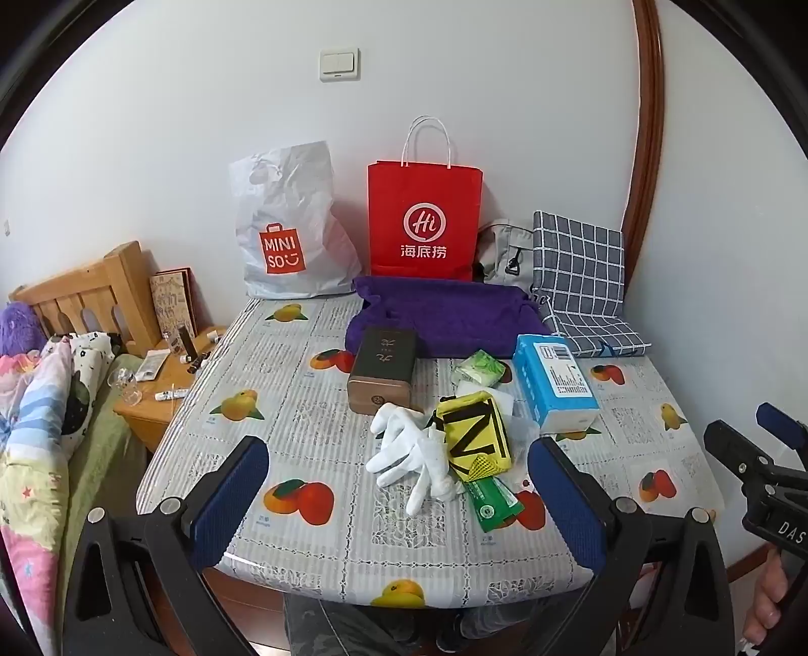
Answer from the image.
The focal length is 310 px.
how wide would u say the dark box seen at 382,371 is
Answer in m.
0.077

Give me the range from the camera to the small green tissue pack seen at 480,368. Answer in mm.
467

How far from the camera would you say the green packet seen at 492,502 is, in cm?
31.4

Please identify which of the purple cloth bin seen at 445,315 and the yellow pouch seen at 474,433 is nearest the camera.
yellow pouch

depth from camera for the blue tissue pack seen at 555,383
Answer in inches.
15.3

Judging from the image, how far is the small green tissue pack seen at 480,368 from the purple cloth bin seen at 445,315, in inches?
6.7

